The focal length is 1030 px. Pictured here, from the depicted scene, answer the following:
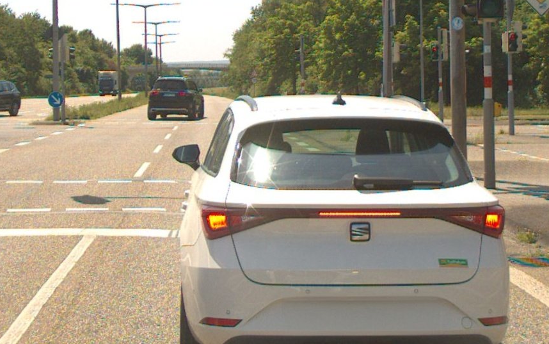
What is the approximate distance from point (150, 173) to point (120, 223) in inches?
247

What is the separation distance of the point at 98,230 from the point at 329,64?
54.8 metres

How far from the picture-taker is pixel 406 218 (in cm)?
485

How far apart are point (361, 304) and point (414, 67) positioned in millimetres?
55492

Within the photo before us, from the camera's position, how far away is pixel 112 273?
8457 mm

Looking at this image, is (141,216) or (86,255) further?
(141,216)

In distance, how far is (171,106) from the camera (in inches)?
1731

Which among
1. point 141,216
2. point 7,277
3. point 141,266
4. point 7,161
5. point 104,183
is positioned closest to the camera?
point 7,277

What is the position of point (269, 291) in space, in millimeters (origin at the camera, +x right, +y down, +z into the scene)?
(-24, 515, 4773)

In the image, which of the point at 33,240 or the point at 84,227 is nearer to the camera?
the point at 33,240

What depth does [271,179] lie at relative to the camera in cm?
495

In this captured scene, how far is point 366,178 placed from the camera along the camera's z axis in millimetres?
4892

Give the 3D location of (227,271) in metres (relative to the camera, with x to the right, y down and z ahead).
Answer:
(-0.22, 0.44, 4.87)

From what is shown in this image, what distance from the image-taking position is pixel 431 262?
15.9 feet

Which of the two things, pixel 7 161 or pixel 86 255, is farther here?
pixel 7 161

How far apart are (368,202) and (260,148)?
0.66 meters

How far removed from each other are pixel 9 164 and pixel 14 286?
12367 millimetres

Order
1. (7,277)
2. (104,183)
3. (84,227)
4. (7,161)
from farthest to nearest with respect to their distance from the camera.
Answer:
1. (7,161)
2. (104,183)
3. (84,227)
4. (7,277)

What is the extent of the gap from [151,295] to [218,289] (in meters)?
2.98

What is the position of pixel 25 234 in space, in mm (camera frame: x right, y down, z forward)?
(-2574, 614, 10677)

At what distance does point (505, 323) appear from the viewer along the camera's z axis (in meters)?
4.95

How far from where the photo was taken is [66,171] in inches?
719

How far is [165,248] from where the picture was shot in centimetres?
996
